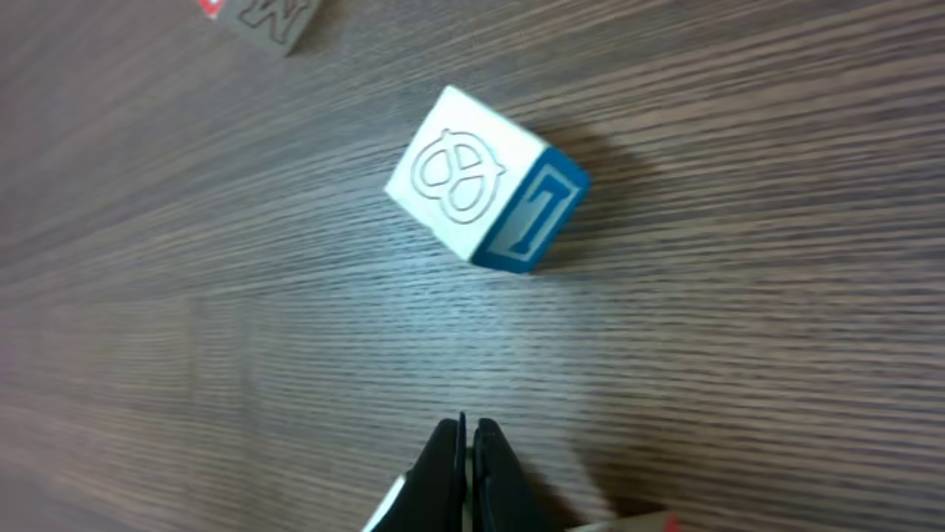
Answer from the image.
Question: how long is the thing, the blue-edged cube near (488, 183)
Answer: 4.1 cm.

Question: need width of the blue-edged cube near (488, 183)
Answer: 2.8 cm.

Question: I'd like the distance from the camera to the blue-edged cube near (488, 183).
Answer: 9.9 cm.

